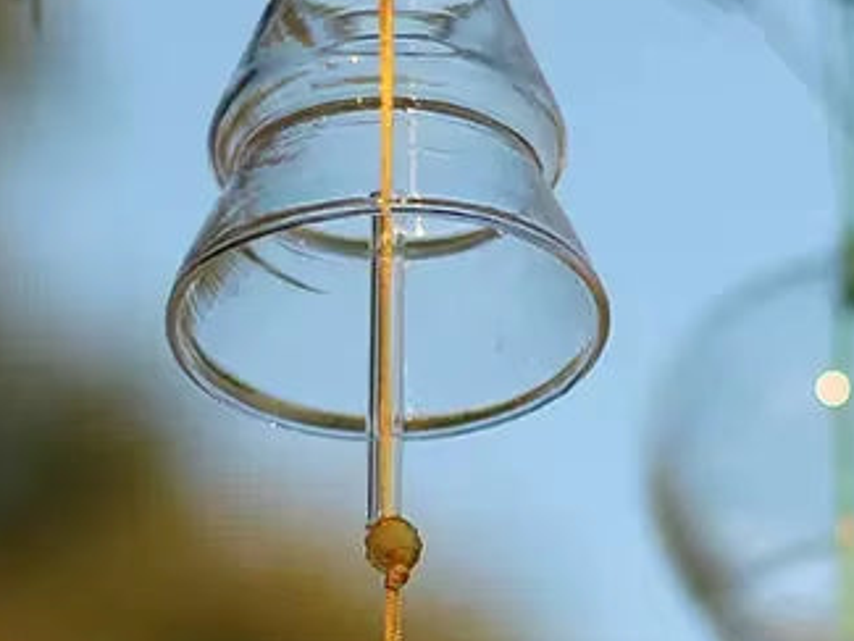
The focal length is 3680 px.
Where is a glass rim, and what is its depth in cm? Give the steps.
Pixel: (342, 419)
Edges: (164, 329), (610, 319)
Size in pixels = √((610 − 164)² + (329 − 319)²) = 446 px
Actual size ≈ 7.5 cm
Depth = focal length × actual size / size in pixels = 3680 × 7.5 / 446 = 61.9 cm
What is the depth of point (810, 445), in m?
0.80
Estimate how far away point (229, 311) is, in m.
0.64
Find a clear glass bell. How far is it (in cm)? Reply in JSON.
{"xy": [448, 156], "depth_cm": 59.2}
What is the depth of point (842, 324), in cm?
80.2
